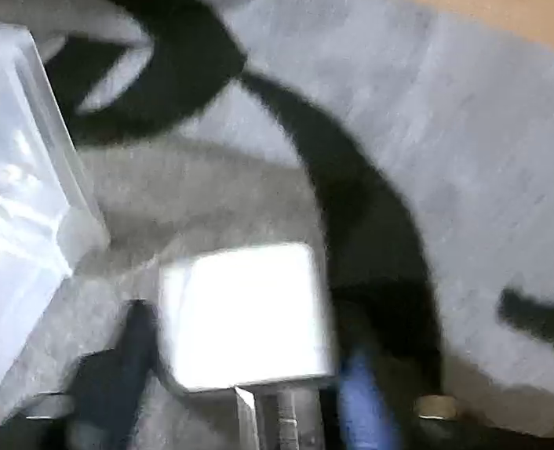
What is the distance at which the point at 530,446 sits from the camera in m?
0.07

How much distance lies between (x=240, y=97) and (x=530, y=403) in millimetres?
141

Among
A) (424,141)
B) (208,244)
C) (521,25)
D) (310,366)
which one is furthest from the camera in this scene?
(521,25)

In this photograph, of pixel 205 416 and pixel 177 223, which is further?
pixel 177 223

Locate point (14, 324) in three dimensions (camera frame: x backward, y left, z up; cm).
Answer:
(-12.5, 7.6, -3.0)

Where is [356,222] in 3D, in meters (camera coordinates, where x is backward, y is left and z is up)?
(-0.148, -0.025, 0.001)

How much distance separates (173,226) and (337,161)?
0.06 metres

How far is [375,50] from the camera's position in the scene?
0.19 meters

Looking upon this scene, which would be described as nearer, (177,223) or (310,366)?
(310,366)

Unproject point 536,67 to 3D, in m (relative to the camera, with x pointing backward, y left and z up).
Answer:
(-0.188, -0.118, 0.069)

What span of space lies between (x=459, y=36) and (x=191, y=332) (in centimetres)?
17.2

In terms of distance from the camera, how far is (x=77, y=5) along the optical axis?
0.20 metres

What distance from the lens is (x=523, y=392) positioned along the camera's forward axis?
121mm

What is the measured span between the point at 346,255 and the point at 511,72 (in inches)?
4.64

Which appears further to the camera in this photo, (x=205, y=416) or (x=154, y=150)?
(x=154, y=150)

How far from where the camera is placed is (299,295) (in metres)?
0.11

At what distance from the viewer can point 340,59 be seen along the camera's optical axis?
0.18 meters

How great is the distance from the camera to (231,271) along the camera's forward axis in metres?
0.12

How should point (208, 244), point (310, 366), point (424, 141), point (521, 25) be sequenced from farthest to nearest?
point (521, 25)
point (424, 141)
point (208, 244)
point (310, 366)

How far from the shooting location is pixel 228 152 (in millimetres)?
161

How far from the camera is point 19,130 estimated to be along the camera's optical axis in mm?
91

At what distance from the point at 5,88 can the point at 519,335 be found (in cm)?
14.7

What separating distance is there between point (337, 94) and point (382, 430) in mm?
129
